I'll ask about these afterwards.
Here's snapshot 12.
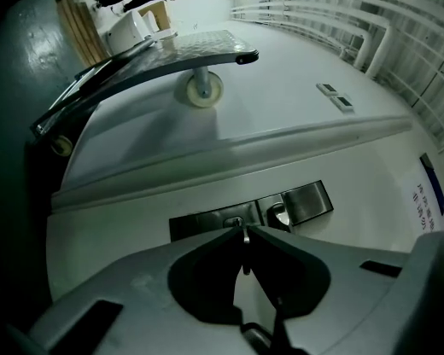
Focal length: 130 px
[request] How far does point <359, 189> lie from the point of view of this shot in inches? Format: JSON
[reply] {"value_in": 8.1}
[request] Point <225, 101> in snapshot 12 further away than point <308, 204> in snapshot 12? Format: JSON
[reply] {"value": true}
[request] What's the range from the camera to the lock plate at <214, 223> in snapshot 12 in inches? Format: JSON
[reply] {"value_in": 9.1}
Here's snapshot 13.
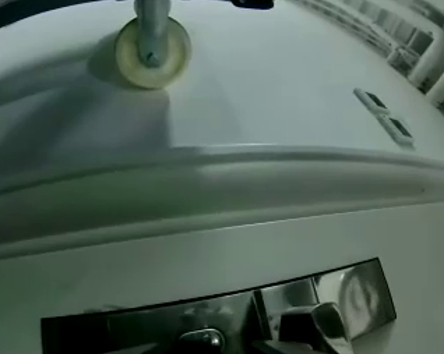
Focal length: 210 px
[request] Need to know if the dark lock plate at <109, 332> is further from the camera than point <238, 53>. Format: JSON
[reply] {"value": false}
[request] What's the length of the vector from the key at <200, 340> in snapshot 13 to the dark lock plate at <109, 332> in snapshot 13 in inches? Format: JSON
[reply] {"value_in": 2.6}
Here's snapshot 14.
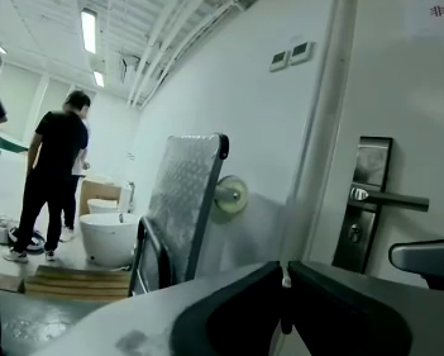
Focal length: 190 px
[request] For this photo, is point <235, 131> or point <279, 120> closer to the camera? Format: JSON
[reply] {"value": "point <279, 120>"}
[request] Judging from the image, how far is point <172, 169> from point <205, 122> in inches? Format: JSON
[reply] {"value_in": 17.6}
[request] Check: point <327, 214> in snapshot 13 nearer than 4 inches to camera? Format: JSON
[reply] {"value": false}
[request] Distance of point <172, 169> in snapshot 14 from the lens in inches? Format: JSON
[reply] {"value_in": 32.5}
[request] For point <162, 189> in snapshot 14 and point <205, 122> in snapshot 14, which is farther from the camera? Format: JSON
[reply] {"value": "point <205, 122> in snapshot 14"}
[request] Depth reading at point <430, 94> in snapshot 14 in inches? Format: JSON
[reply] {"value_in": 8.1}
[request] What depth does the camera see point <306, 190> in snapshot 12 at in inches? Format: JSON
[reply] {"value_in": 8.8}
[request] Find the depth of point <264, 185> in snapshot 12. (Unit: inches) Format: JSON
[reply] {"value_in": 9.9}
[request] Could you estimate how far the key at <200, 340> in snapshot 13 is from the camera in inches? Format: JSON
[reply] {"value_in": 4.4}
